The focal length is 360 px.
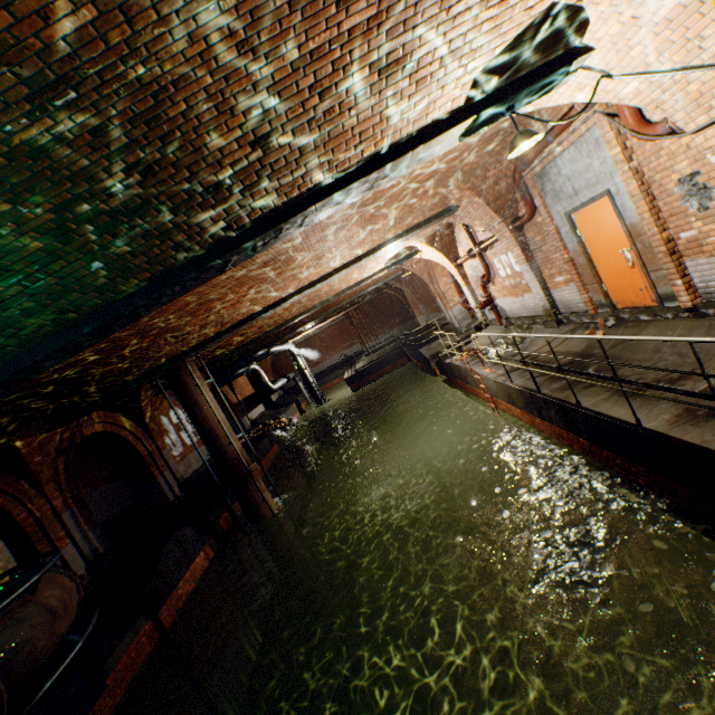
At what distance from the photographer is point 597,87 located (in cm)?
425

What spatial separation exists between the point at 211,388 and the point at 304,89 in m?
21.1

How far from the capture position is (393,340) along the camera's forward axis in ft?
95.1

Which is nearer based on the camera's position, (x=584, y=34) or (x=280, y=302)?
(x=584, y=34)

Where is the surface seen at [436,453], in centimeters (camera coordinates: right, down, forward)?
(424, 514, 1925)

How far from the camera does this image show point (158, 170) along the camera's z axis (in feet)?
9.33

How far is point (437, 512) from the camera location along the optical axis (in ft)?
47.5

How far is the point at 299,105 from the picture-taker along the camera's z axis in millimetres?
2939

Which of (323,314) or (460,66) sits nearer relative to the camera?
(460,66)

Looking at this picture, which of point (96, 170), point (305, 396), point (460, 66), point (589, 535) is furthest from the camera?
point (305, 396)

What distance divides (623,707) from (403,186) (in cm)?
994

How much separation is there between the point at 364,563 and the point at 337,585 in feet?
4.36

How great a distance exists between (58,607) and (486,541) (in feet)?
35.4

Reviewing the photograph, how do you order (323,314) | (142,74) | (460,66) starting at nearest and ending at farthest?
(142,74) < (460,66) < (323,314)

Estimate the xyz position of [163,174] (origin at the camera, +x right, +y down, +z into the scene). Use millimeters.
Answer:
(-1577, -1486, 2908)

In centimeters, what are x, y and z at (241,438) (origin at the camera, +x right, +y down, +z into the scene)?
(-771, 540, 2383)

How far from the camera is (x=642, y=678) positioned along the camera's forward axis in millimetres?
6176

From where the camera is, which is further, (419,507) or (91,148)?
(419,507)

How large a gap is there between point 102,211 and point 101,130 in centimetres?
81

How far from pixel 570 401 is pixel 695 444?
228 cm

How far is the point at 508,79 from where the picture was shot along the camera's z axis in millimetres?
3920

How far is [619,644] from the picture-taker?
680 cm

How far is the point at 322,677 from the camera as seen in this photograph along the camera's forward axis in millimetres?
9750
